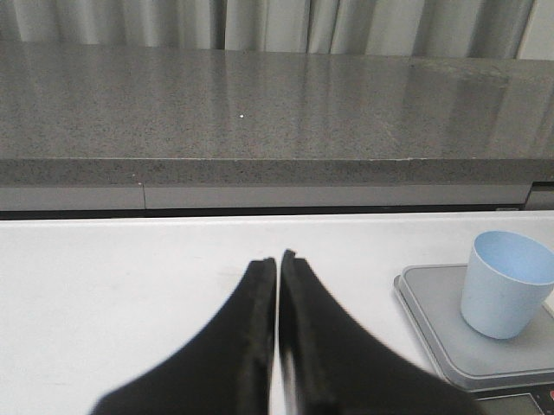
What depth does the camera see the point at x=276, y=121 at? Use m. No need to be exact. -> The depth is 0.70 m.
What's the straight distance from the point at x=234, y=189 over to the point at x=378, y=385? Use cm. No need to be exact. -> Close to 55 cm.
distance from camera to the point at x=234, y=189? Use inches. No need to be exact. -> Somewhere near 24 in.
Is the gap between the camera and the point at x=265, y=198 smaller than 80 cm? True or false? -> True
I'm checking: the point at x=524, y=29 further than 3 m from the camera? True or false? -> False
